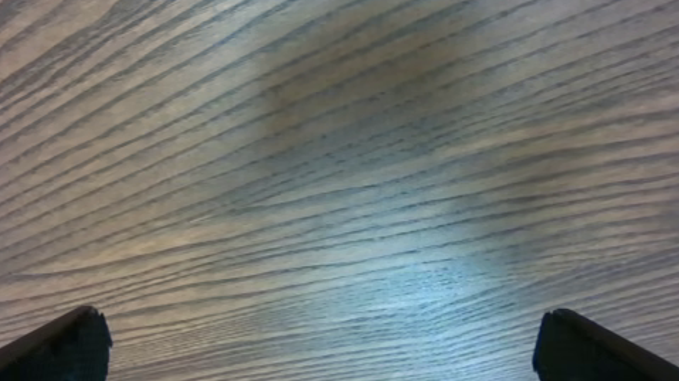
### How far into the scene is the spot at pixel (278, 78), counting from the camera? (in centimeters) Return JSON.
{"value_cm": 18.7}

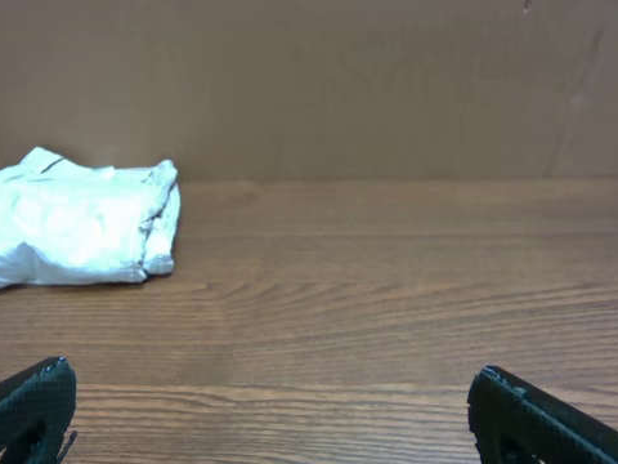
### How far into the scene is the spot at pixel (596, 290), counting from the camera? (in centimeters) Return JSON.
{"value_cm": 40.6}

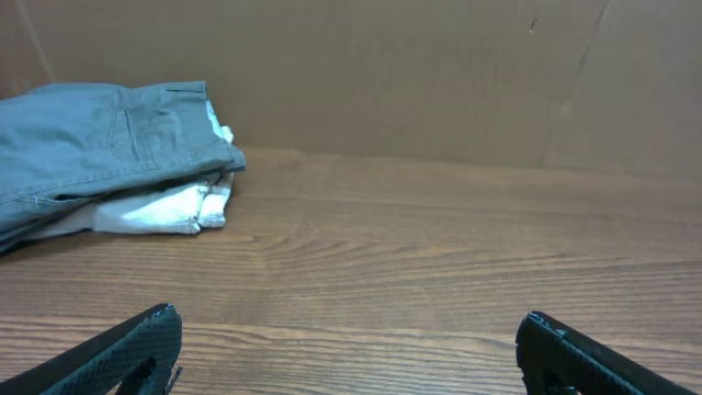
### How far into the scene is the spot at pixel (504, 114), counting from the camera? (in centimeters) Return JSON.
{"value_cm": 58.8}

